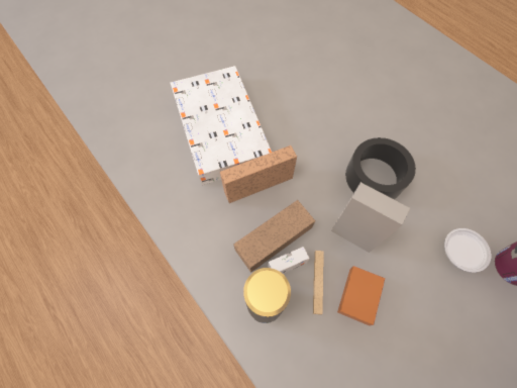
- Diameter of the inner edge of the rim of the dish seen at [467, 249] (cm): 6.3
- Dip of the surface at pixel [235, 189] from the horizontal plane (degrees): 90
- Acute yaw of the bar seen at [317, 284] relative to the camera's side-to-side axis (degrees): 84
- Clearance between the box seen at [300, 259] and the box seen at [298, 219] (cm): 0.8
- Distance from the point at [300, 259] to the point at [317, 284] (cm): 4.8
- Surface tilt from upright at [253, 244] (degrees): 90
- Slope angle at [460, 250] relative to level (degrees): 0
